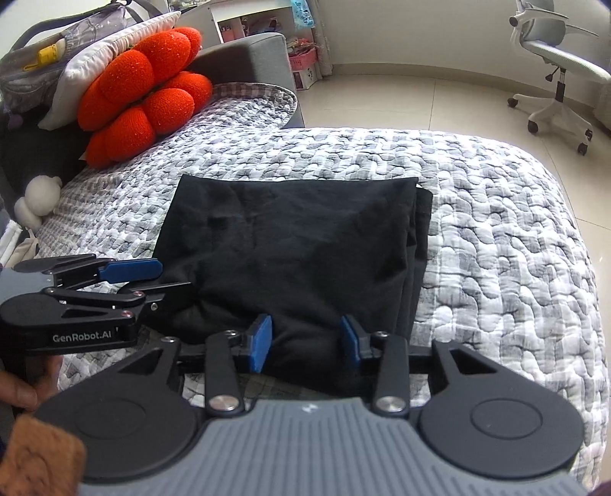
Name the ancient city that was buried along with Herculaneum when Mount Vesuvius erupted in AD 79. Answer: The city was Pompeii.
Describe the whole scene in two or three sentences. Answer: A dark folded cloth lies on a quilted grey and white cover, with black and grey gripper parts with blue tips in the foreground. Bright orange-red plush cushions, a white pillow and a bag are piled at the upper left. Behind them is a pale tiled floor with an office chair at the upper right.
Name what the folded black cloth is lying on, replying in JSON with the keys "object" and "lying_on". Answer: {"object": "folded black cloth", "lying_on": "grey and white quilted cover"}
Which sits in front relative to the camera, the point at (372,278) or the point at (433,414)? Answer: the point at (433,414)
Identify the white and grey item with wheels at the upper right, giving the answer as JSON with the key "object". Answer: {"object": "office chair"}
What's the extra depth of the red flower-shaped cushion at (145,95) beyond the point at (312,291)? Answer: 35.1 centimeters
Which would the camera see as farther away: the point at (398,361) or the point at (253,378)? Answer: the point at (253,378)
